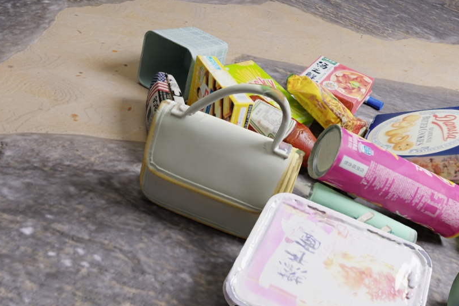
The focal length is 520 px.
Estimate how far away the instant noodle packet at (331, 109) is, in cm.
82.8
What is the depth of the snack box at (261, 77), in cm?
82.6
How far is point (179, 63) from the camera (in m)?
0.776
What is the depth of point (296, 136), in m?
0.695
